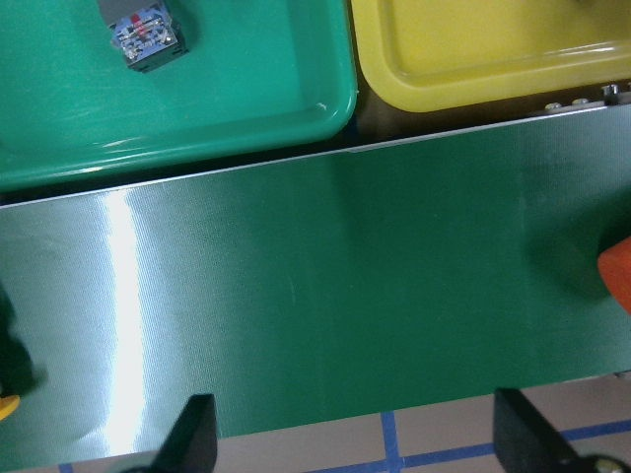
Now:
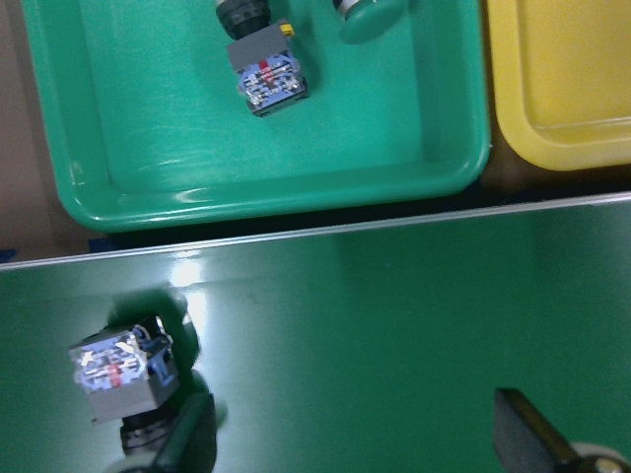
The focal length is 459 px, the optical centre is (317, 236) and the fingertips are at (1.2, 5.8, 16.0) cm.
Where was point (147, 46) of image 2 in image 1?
[25, 4]
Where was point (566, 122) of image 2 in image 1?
[425, 68]
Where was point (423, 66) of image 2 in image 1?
[296, 18]
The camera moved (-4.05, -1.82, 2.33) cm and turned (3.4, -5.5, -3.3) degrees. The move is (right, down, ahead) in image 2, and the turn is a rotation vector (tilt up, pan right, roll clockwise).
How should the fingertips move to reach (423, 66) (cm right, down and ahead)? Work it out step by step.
In image 1: (296, 18)
Lens distortion: small
With the camera's turn undone = (296, 18) rotated by (-3.4, 5.5, 3.3) degrees = (352, 51)
Disparity in x = 352 - 423 = -71 px
Pixels from centre = 352 - 317 = 35 px
Depth = (focal length × move right - pixels from centre × move ahead) / disparity = (459 × (-4.05) - 35 × 2.33) / (-71) = (-1858.95 - 81.55) / (-71) = -1940.5 / (-71) = 27.3 cm
Right of the camera = (x - centre x) × depth / focal length = (423 - 317) × 27.3 / 459 = 6.3 cm
Down from the camera = (y - centre y) × depth / focal length = (66 - 236) × 27.3 / 459 = -10.1 cm
Offset = (right, down, depth) - fingertips = (6.3, -10.1, 27.3) - (1.2, 5.8, 16.0) = (5.1, -15.9, 11.3) cm
Between the fingers? no
